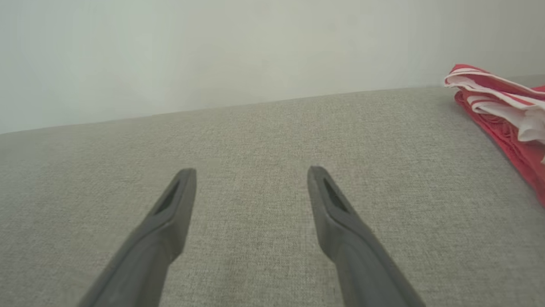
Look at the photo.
Q1. What's the spatial distance between the spot at x=265, y=177 and the spot at x=123, y=280, in millimeters? Return JSON.
A1. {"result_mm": 153}

Q2. does the camera sit more than 31 mm from the spot at x=123, y=280
Return JSON.
A2. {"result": true}

Q3. distance from the spot at x=518, y=70 to the spot at x=209, y=191, in millimeters? Return JSON.
A3. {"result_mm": 525}

Q4. Give me the range from the camera to the spot at x=412, y=274. Report lengths in millimeters. Return JSON.
A4. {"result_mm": 132}

